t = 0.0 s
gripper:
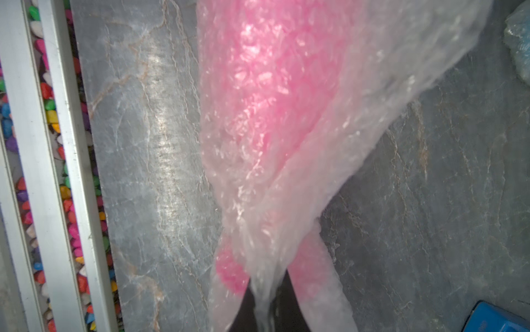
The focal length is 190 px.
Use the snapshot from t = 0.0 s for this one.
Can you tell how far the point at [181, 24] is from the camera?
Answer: The point at [181, 24] lies at roughly 146 mm from the camera.
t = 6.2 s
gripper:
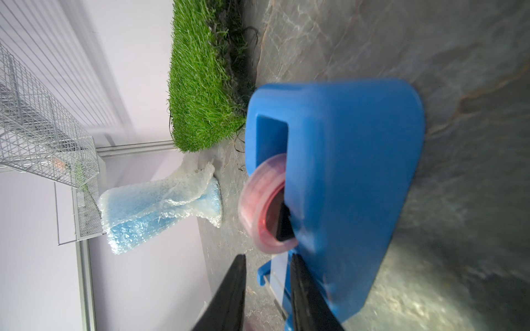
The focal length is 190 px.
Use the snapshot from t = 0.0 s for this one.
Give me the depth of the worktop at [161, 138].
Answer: The worktop at [161, 138] sits 152 mm from the camera.
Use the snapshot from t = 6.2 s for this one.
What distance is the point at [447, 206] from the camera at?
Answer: From where the picture was taken, the point at [447, 206] is about 67 mm away.
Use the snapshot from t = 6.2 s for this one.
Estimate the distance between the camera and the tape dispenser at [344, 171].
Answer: The distance between the camera and the tape dispenser at [344, 171] comes out to 56 mm.
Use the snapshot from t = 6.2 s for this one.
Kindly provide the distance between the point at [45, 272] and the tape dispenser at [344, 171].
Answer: The straight-line distance between the point at [45, 272] and the tape dispenser at [344, 171] is 983 mm.
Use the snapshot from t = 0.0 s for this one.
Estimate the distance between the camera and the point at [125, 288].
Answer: The depth of the point at [125, 288] is 159 mm.
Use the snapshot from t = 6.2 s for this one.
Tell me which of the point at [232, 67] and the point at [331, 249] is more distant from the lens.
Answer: Looking at the point at [232, 67] and the point at [331, 249], the one further back is the point at [232, 67].
